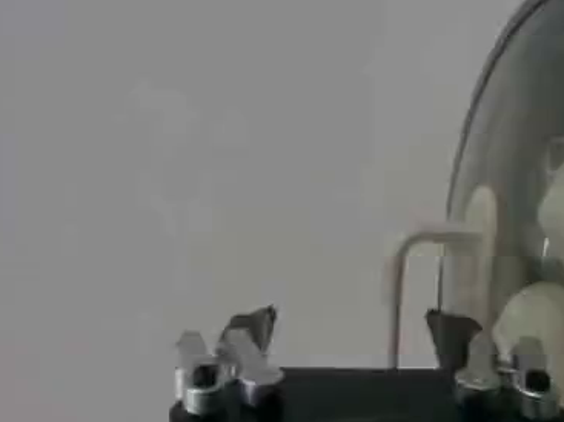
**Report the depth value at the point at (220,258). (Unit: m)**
0.54

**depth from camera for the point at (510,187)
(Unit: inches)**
12

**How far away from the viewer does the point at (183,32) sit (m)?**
0.50

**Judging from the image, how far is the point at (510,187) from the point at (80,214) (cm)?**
41

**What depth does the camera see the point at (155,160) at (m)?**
0.52

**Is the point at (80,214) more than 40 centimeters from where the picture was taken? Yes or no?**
Yes.

